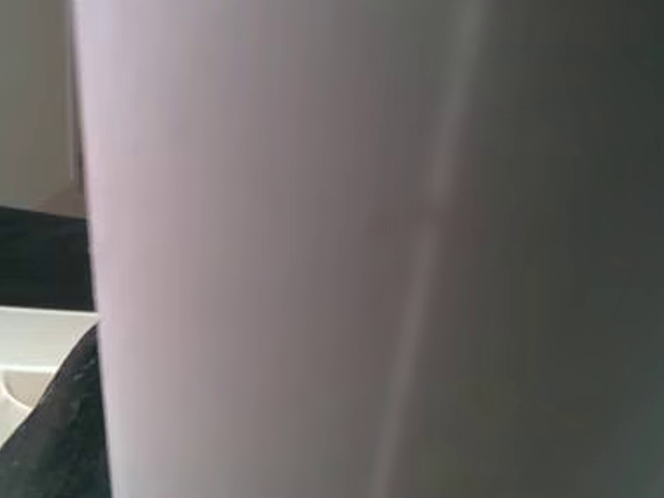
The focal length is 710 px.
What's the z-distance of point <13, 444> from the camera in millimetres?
69 mm

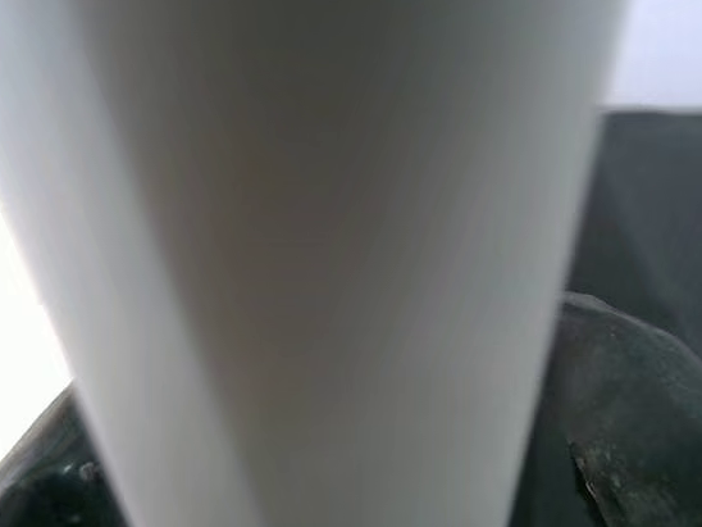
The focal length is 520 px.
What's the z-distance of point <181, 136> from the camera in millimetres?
53 mm

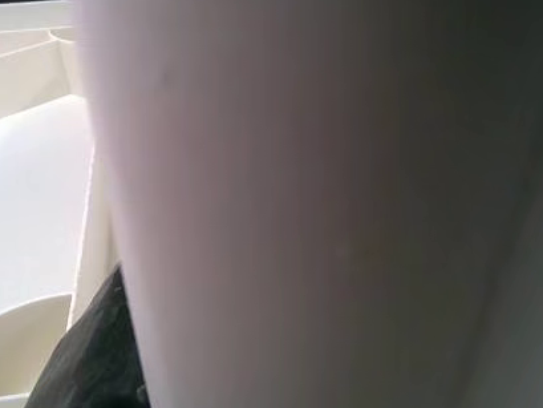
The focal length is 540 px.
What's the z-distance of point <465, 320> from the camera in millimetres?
53 mm

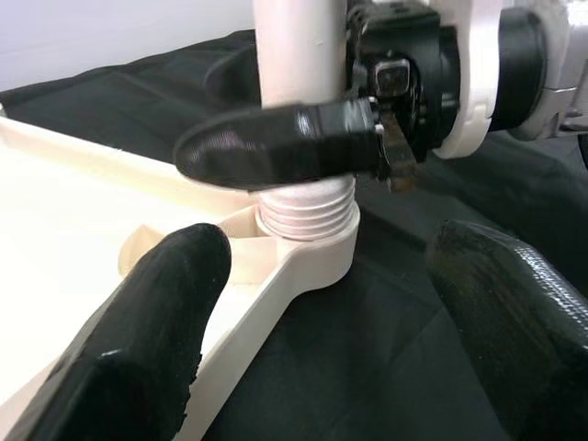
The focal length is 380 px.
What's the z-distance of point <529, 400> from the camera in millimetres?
63 mm

